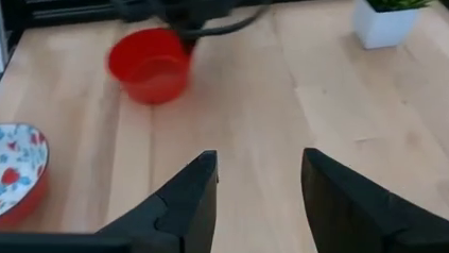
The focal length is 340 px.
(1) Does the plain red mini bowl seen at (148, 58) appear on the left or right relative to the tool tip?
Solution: left
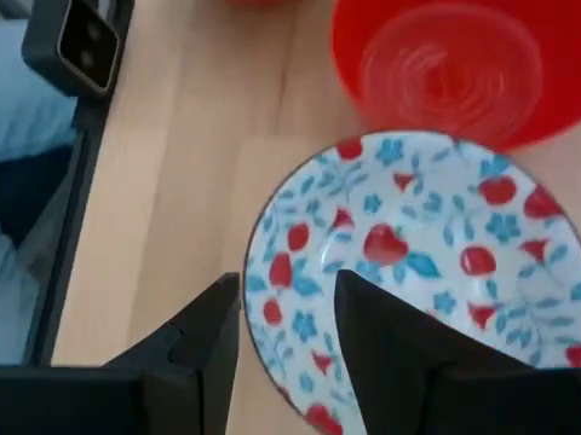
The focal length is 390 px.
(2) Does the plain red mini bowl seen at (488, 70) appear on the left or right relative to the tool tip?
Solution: right
